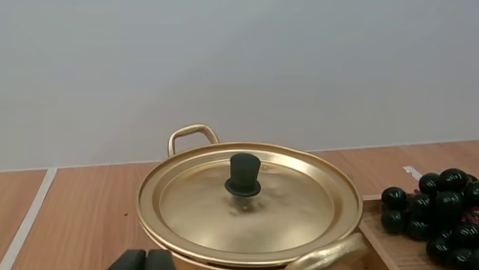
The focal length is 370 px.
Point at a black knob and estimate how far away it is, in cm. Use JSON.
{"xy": [243, 184], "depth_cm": 27.8}
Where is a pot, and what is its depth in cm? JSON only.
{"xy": [253, 217], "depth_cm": 25.8}
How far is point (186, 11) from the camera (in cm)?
40.5
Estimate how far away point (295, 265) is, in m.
0.204
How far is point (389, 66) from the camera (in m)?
0.452
